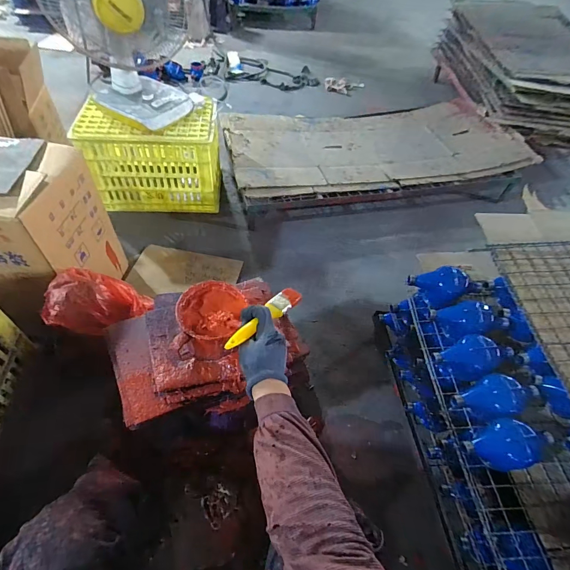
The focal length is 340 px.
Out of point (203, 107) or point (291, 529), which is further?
point (203, 107)

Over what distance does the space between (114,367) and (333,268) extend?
0.799 m

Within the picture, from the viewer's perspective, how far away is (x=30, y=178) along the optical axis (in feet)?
2.571

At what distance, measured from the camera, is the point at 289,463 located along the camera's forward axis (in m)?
0.394

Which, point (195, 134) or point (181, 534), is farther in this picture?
point (195, 134)

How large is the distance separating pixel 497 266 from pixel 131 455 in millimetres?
993

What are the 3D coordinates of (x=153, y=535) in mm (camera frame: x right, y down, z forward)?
(-311, 591, 718)

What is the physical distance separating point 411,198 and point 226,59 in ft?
5.952

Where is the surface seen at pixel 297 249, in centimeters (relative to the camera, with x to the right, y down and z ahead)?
(4.3, -13.4, 134.6)

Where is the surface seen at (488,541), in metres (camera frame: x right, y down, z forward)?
(0.379, 0.482, 0.611)

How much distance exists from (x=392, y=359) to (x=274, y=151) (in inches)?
41.33

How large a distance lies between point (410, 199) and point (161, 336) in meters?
1.184

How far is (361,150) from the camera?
1.613 metres

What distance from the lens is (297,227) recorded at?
150.3cm

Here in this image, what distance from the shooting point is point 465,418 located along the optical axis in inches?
27.96

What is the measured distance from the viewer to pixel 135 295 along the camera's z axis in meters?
0.840

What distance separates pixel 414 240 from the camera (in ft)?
4.509

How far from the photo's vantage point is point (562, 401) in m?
0.651

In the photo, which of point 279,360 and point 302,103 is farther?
point 302,103

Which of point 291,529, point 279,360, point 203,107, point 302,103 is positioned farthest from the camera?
point 302,103

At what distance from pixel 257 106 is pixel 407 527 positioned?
2.361 metres

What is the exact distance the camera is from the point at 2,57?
1.358 m

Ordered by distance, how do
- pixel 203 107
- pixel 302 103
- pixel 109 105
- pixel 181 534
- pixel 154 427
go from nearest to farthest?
pixel 181 534 < pixel 154 427 < pixel 109 105 < pixel 203 107 < pixel 302 103
